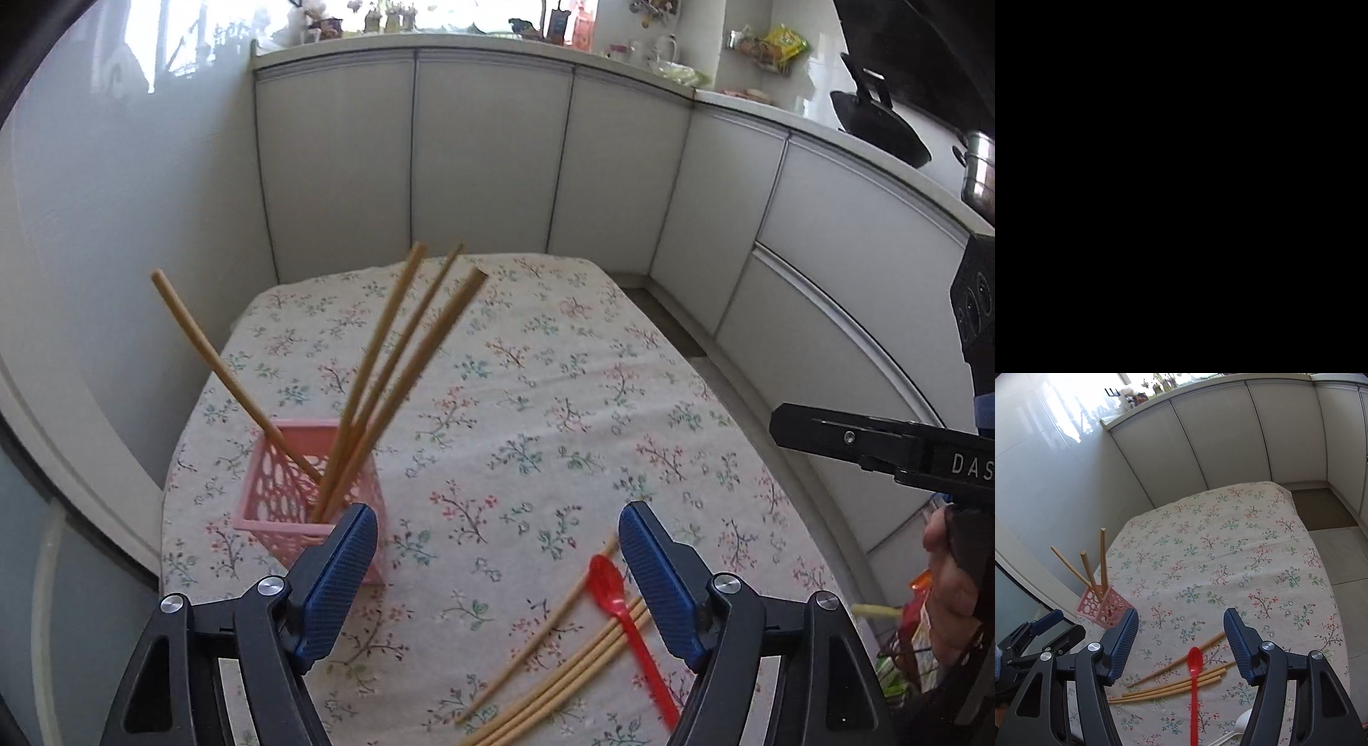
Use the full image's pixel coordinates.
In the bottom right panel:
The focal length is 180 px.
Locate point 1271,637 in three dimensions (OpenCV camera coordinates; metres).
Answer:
(0.145, 0.123, 0.234)

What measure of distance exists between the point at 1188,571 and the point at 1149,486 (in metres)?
0.872

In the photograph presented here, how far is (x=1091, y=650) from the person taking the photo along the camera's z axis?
66mm

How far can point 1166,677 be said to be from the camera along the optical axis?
0.255 metres

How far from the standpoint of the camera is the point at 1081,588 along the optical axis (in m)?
0.597

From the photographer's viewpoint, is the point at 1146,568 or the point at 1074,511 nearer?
the point at 1146,568

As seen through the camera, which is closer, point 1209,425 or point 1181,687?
point 1181,687

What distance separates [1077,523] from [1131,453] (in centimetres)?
58.5

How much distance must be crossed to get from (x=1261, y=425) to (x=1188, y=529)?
0.743m

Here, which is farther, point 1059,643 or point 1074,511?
point 1074,511

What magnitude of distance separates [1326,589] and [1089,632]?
21.31 inches

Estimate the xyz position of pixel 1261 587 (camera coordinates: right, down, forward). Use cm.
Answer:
(14.9, 5.0, 29.9)

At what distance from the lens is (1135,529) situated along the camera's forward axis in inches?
24.87

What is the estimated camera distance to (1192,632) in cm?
29.8

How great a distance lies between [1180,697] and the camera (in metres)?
0.223

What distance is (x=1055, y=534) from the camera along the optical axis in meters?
0.513

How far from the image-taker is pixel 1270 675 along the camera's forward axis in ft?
0.162
